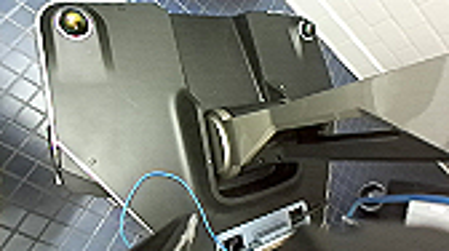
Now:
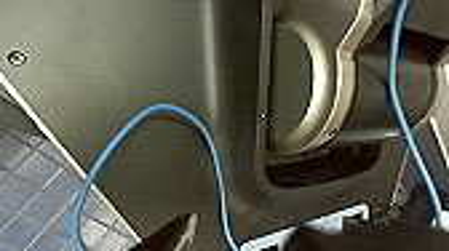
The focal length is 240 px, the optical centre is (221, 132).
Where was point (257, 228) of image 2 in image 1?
[225, 224]
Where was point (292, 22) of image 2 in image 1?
[211, 116]
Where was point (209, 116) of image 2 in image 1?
[183, 167]
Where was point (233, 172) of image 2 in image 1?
[202, 194]
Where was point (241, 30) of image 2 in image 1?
[190, 122]
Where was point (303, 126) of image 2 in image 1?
[225, 164]
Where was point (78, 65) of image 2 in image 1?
[117, 158]
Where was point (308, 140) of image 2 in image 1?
[228, 172]
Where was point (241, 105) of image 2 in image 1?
[198, 158]
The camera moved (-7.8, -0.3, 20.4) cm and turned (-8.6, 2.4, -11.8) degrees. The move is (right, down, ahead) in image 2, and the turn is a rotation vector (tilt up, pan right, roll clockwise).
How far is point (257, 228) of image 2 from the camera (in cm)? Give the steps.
Same point in image 1: (225, 224)
Lens distortion: small
Corrected for the turn = (225, 224) rotated by (8.6, -2.4, 11.8) degrees = (201, 183)
Shift in x = 201 - 257 = -56 px
Pixels from centre = 201 - 221 = -20 px
Depth = (focal length · move right - pixels from centre · move ahead) / shift = (240 · (-7.8) - (-20) · 20.4) / (-56) = (-1872 - (-408)) / (-56) = -1464 / (-56) = 26.1 cm
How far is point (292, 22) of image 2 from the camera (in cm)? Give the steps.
Same point in image 1: (211, 116)
Lens distortion: small
Corrected for the turn = (211, 116) rotated by (8.6, -2.4, 11.8) degrees = (208, 77)
Shift in x = 208 - 292 = -84 px
Pixels from centre = 208 - 221 = -13 px
Depth = (focal length · move right - pixels from centre · move ahead) / shift = (240 · (-7.8) - (-13) · 20.4) / (-84) = (-1872 - (-265.2)) / (-84) = -1606.8 / (-84) = 19.1 cm
